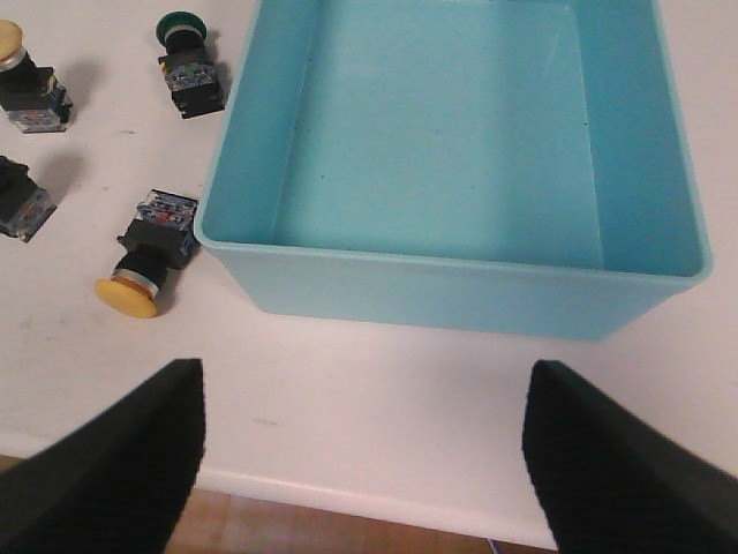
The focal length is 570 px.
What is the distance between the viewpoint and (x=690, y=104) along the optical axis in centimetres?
42.3

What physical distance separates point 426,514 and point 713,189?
28.7 cm

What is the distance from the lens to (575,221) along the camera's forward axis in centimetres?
37.9

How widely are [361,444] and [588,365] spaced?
14.1 cm

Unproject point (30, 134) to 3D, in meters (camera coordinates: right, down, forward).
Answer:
(-0.249, -0.096, 0.427)

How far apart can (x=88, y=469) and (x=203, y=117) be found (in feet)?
1.29

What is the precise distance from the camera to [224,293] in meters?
0.36

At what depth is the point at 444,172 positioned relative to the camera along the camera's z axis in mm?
399

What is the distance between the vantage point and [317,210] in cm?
38.7

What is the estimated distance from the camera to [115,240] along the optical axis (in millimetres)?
382

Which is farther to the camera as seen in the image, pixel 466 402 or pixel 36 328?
pixel 36 328

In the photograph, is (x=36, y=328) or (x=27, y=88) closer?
(x=36, y=328)

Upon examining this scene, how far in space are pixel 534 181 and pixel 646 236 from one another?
0.330 ft

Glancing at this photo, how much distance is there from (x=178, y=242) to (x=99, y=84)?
0.609ft

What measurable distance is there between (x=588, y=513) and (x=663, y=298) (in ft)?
0.68

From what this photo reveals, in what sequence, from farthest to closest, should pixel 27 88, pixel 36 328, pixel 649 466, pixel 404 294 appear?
pixel 27 88 > pixel 36 328 > pixel 404 294 > pixel 649 466

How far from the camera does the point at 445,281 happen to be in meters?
0.27

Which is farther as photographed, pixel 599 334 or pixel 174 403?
pixel 599 334

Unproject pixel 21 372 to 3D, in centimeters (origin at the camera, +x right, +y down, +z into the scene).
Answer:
(-20.4, 6.4, 34.0)

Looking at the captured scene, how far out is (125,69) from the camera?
17.94 inches

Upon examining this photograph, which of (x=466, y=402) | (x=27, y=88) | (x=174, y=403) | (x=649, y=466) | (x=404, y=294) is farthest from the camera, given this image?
(x=27, y=88)

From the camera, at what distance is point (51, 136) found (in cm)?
42.5

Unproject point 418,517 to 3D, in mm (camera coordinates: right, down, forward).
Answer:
(28, 135, 305)
